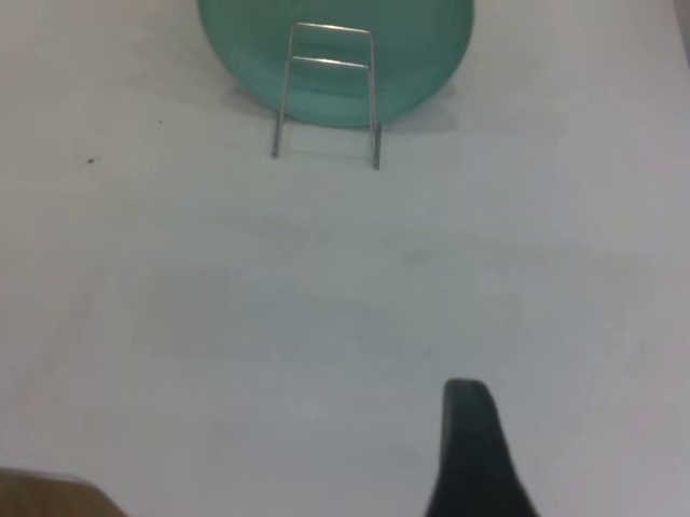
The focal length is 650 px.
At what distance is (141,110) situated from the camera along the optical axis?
22.28 inches

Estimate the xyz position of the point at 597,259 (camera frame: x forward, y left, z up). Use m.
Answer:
(0.509, -0.199, 0.004)

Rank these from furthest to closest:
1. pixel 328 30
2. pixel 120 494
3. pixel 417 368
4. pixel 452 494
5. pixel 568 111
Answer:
1. pixel 568 111
2. pixel 328 30
3. pixel 417 368
4. pixel 120 494
5. pixel 452 494

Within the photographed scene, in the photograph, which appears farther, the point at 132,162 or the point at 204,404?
the point at 132,162

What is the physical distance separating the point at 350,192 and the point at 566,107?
0.22 m

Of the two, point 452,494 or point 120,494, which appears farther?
point 120,494

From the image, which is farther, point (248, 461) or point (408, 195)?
point (408, 195)

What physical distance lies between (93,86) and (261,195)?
18.9 centimetres

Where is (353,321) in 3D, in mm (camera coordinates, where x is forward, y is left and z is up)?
(472, -10, -42)

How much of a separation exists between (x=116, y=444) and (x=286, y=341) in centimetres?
12.7

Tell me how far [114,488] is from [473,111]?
0.41m

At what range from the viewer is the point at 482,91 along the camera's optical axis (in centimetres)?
59.7

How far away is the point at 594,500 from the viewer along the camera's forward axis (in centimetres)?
41.6

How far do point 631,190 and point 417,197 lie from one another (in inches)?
7.00

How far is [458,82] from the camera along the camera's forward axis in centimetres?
60.1

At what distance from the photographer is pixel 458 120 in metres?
0.58

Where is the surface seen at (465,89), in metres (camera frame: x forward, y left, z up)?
(0.597, -0.114, 0.158)

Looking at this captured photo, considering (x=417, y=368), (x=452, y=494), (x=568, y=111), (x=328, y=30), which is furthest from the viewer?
(x=568, y=111)

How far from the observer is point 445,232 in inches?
20.30

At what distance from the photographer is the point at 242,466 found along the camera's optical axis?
16.39 inches

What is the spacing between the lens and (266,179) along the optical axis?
534 millimetres

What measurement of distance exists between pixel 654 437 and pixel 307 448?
230 millimetres

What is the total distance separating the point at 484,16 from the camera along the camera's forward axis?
2.127 ft
